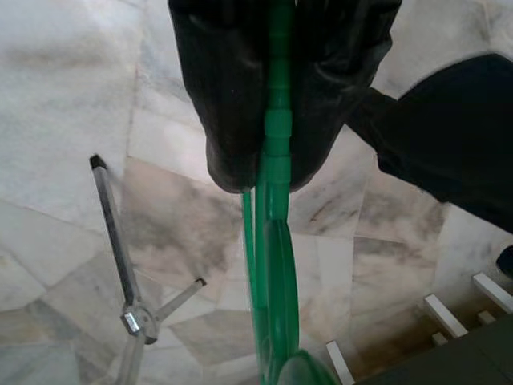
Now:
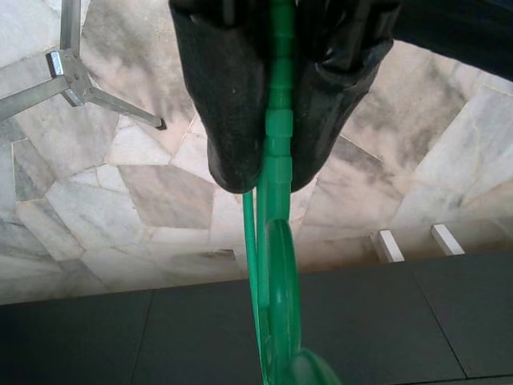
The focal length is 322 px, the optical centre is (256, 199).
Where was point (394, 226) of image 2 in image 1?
[437, 289]
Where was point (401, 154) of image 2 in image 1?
[420, 231]
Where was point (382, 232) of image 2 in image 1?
[427, 298]
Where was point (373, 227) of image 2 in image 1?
[417, 296]
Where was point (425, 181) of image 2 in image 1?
[450, 244]
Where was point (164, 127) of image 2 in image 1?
[204, 283]
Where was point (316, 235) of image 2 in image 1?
[366, 321]
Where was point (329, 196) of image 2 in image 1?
[367, 287]
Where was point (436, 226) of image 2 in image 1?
[475, 276]
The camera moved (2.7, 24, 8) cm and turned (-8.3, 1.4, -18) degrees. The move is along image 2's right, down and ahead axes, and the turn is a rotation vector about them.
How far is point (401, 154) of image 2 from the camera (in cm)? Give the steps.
Match in image 1: (420, 231)
Lens distortion: small
Corrected for the turn = (420, 231) rotated by (8.3, -1.4, 18) degrees = (398, 232)
Parallax in y = 232 - 154 = 78 px
Pixels from centre = 232 - 199 = 33 px
Depth = (focal length * move down - pixels from centre * move ahead) / parallax = (322 * 24 - 33 * 8) / 78 = (7728 - 264) / 78 = 7464 / 78 = 95.7 cm
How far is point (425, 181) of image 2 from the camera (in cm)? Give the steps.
Match in image 1: (450, 244)
Lens distortion: small
Corrected for the turn = (450, 244) rotated by (8.3, -1.4, 18) degrees = (420, 252)
Parallax in y = 252 - 181 = 71 px
Pixels from centre = 252 - 199 = 53 px
Depth = (focal length * move down - pixels from centre * move ahead) / parallax = (322 * 24 - 53 * 8) / 71 = (7728 - 424) / 71 = 7304 / 71 = 102.9 cm
